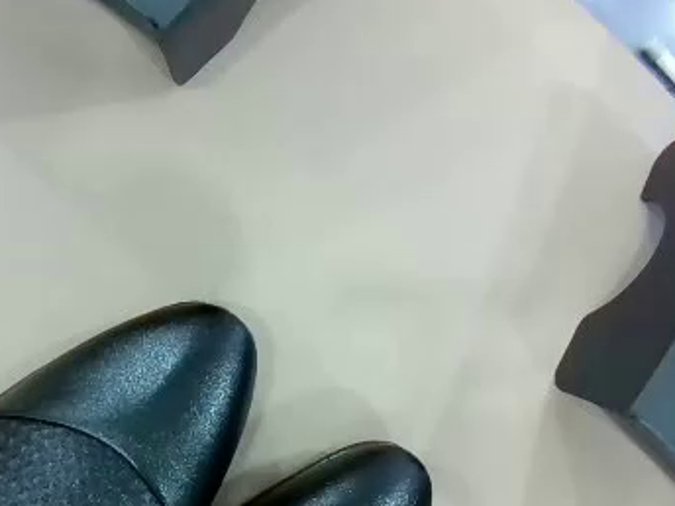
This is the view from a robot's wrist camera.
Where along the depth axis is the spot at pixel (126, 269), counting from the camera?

Roughly 0.262 m.

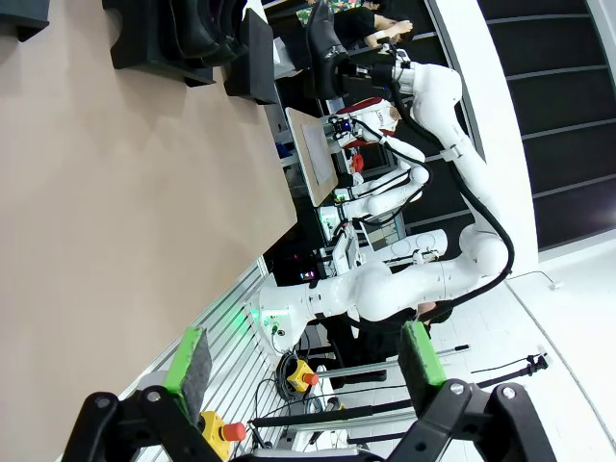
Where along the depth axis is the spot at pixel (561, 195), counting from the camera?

Roughly 3.729 m.

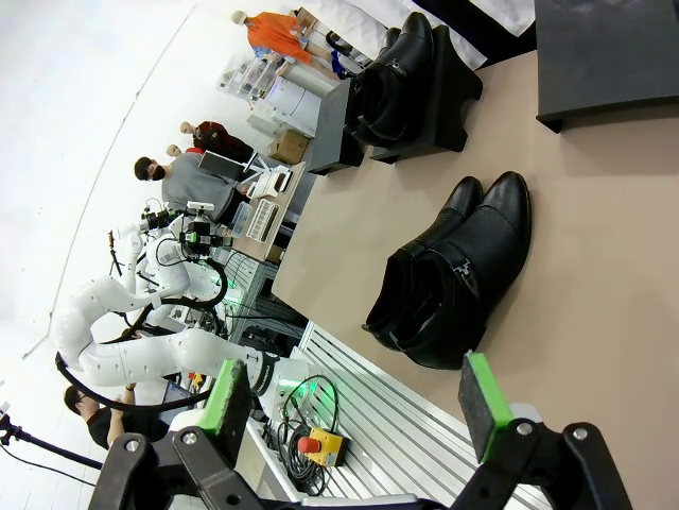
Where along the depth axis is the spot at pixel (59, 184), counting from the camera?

Roughly 3.737 m.

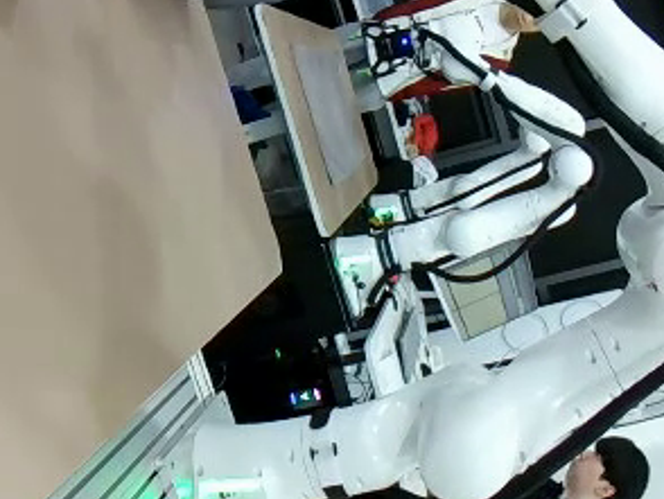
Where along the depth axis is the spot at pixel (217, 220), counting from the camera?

Roughly 0.939 m.

